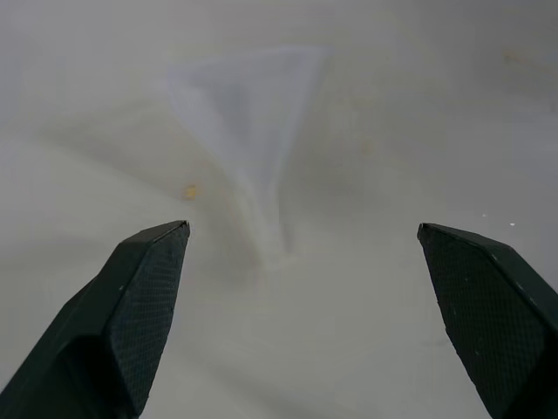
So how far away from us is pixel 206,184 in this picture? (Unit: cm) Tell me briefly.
Pixel 206,184 appears at a camera distance of 14.2 cm.
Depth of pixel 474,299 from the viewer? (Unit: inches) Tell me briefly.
Along the camera's viewing axis, pixel 474,299 is 2.9 in out.
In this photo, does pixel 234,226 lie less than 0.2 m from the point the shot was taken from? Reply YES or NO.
YES
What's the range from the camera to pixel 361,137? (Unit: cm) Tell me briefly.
The camera sees pixel 361,137 at a depth of 15.2 cm.
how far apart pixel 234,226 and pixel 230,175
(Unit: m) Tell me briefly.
A string stretched from pixel 234,226 to pixel 230,175 would measure 0.021 m.
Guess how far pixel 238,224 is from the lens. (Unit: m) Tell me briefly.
Seen from the camera, pixel 238,224 lies at a depth of 0.141 m.
